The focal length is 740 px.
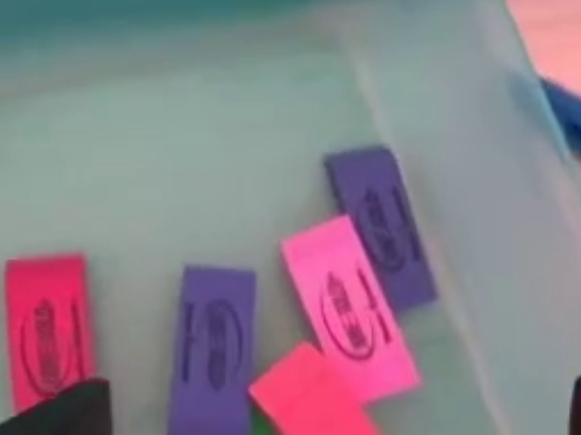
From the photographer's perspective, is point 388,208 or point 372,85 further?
point 372,85

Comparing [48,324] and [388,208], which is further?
[388,208]

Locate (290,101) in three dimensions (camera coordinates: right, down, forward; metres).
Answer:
(0.000, -0.035, 0.227)

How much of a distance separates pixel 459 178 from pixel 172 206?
3.46 inches

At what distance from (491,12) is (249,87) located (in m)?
0.079

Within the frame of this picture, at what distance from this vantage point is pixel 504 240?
0.743 ft

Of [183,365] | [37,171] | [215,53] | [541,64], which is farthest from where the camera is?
[541,64]

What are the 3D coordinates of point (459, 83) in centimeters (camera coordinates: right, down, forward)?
(5.3, -4.2, 24.0)

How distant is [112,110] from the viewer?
0.216m

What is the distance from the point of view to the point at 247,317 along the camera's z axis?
19.2 centimetres

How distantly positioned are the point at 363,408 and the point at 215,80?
0.346ft

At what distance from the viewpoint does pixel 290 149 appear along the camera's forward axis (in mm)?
222

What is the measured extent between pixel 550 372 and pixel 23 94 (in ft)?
0.565

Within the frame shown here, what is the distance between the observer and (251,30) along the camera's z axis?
0.232m

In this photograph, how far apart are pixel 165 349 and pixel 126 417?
0.021 meters

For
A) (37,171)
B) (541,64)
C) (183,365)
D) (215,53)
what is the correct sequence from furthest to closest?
1. (541,64)
2. (215,53)
3. (37,171)
4. (183,365)

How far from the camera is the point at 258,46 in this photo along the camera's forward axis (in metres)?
0.231

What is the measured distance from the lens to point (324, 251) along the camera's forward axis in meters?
0.204

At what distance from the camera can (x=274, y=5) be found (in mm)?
233

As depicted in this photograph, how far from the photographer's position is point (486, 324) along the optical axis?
216mm

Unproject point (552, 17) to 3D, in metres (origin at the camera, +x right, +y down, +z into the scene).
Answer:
(0.088, -0.067, 0.256)

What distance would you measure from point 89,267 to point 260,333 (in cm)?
5.0
